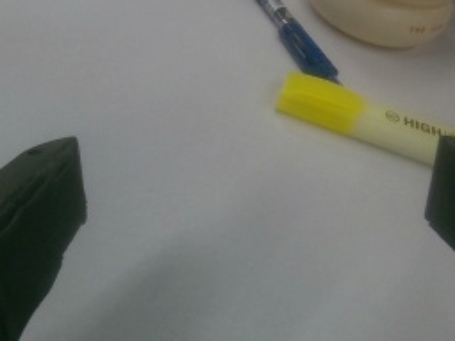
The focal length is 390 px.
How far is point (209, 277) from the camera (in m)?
0.14
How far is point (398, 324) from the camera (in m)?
0.14
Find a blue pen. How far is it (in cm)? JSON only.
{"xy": [311, 59], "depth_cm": 22.7}
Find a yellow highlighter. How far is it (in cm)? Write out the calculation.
Pixel: (316, 100)
Edges: (374, 144), (388, 105)
Apparent size = √((388 - 374)² + (144 - 105)²) = 41 px
True size ≈ 2.2 cm
Distance = focal length × true size / apparent size = 390 × 2.2 / 41 = 20.9 cm
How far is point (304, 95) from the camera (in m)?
0.19
